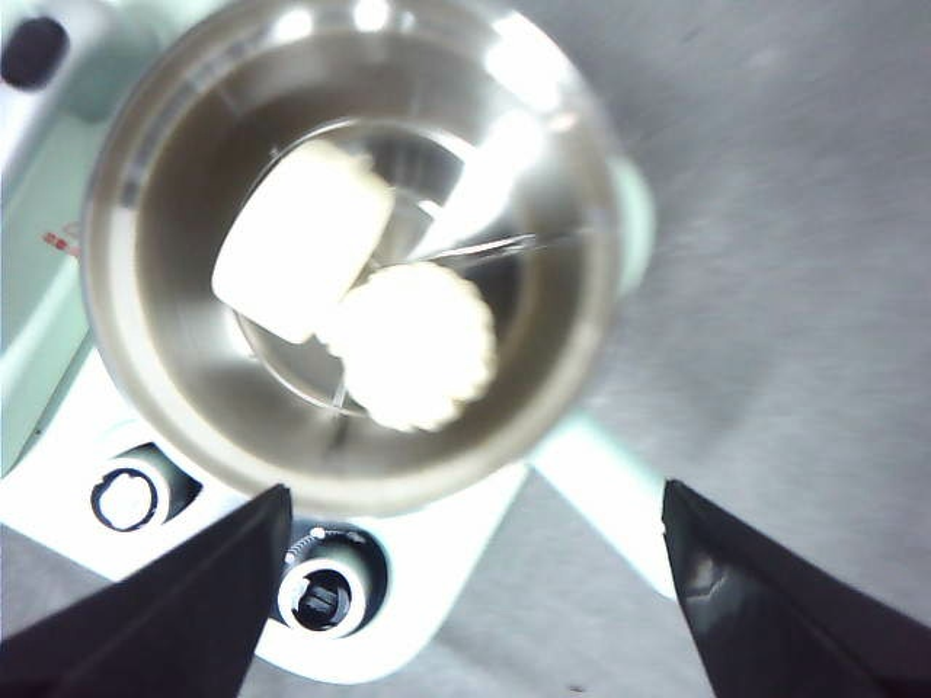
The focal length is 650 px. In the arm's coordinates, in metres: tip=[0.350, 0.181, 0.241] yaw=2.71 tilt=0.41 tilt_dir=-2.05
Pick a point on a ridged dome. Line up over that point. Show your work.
Ridged dome: at (415, 346)
Where the gripper would land: (474, 456)
Offset right in the image ≈ -0.018 m
Offset up in the image ≈ 0.032 m
Image right, in the arm's axes = (cos(yaw), sin(yaw)) = (cos(2.71), sin(2.71)) = (-0.908, 0.418)
Image up, in the arm's axes = (-sin(yaw), cos(yaw)) = (-0.418, -0.908)
Move = offset right × image right + offset up × image up = -0.018 × (-0.908, 0.418) + 0.032 × (-0.418, -0.908) = (0.003, -0.037) m
Target = tip + move = (0.350, 0.181) + (0.003, -0.037) = (0.353, 0.144) m
Distance to move = √(0.003² + (-0.037)²) = 0.037 m
Lined up to begin with (within 0.02 m)? 0.037 ≥ 0.02, so no
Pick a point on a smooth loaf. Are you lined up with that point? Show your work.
Smooth loaf: at (301, 240)
Where the gripper would land: (474, 456)
Offset right in the image ≈ -0.051 m
Offset up in the image ≈ 0.062 m
Image right, in the arm's axes = (cos(yaw), sin(yaw)) = (cos(2.71), sin(2.71)) = (-0.908, 0.418)
Image up, in the arm's axes = (-sin(yaw), cos(yaw)) = (-0.418, -0.908)
Move = offset right × image right + offset up × image up = -0.051 × (-0.908, 0.418) + 0.062 × (-0.418, -0.908) = (0.020, -0.078) m
Target = tip + move = (0.350, 0.181) + (0.020, -0.078) = (0.370, 0.103) m
Distance to move = √(0.020² + (-0.078)²) = 0.081 m
Lined up (within 0.02 m)? 0.081 ≥ 0.02, so no
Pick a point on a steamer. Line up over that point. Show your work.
Steamer: at (160, 362)
Where the gripper would land: (474, 456)
Offset right in the image ≈ -0.091 m
Offset up in the image ≈ 0.026 m
Image right, in the arm's axes = (cos(yaw), sin(yaw)) = (cos(2.71), sin(2.71)) = (-0.908, 0.418)
Image up, in the arm's axes = (-sin(yaw), cos(yaw)) = (-0.418, -0.908)
Move = offset right × image right + offset up × image up = -0.091 × (-0.908, 0.418) + 0.026 × (-0.418, -0.908) = (0.072, -0.062) m
Target = tip + move = (0.350, 0.181) + (0.072, -0.062) = (0.422, 0.119) m
Distance to move = √(0.072² + (-0.062)²) = 0.095 m
Lined up to begin with (within 0.02 m)? 0.095 ≥ 0.02, so no
